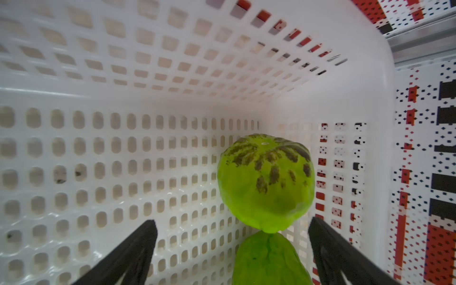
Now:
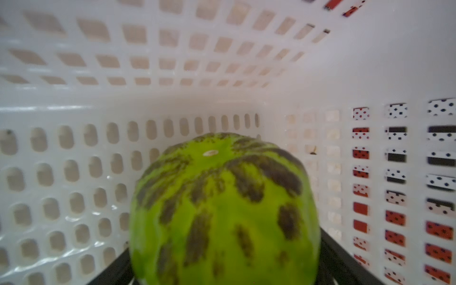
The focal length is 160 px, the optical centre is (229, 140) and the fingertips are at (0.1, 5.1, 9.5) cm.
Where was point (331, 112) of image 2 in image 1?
[306, 124]
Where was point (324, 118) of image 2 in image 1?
[302, 127]
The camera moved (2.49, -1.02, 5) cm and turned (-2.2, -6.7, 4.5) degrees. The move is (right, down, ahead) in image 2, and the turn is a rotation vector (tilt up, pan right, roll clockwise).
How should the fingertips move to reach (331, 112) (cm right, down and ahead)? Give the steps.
Match in image 1: (306, 124)
Lens distortion: small
Corrected for the turn = (306, 124) rotated by (2.2, 6.7, -4.5) degrees = (329, 109)
Disparity in y = 109 − 112 = -3 px, too small to triangulate
Depth ≈ 10.1 cm
Right of the camera ≈ 6.4 cm
Down from the camera ≈ -1.6 cm
From the fingertips = (right, down, depth) − fingertips = (6.4, -1.6, 10.1) − (0.1, 5.1, 9.5) = (6.3, -6.7, 0.6) cm
Would the fingertips close on that exact spot? no
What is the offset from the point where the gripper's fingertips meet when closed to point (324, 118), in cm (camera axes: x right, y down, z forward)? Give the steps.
Match in image 1: (302, 127)
Lens distortion: small
Corrected for the turn = (302, 127) rotated by (2.2, 6.7, -4.5) degrees = (325, 113)
Disparity in y = 113 − 118 = -5 px, too small to triangulate
Depth ≈ 10.5 cm
Right of the camera = (x − centre x) × depth / focal length = (324 − 229) × 10.5 / 160 = 6.2 cm
Down from the camera = (y − centre y) × depth / focal length = (118 − 140) × 10.5 / 160 = -1.4 cm
From the fingertips = (right, down, depth) − fingertips = (6.2, -1.4, 10.5) − (0.1, 5.1, 9.5) = (6.1, -6.5, 1.0) cm
Would the fingertips close on that exact spot? no
